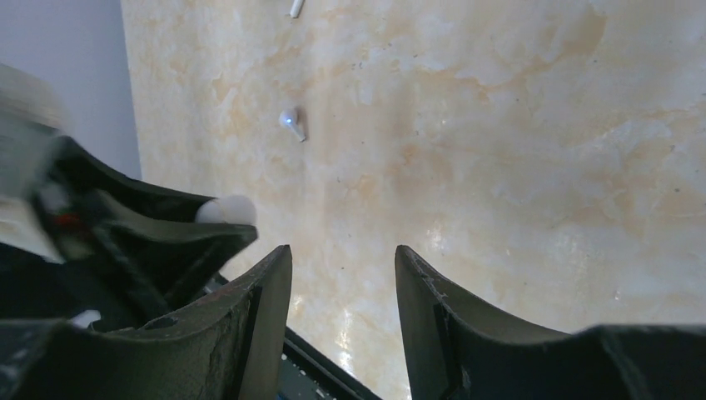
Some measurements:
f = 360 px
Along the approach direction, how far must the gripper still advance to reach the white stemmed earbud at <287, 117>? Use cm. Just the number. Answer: 17.2
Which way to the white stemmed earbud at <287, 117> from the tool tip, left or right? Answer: left
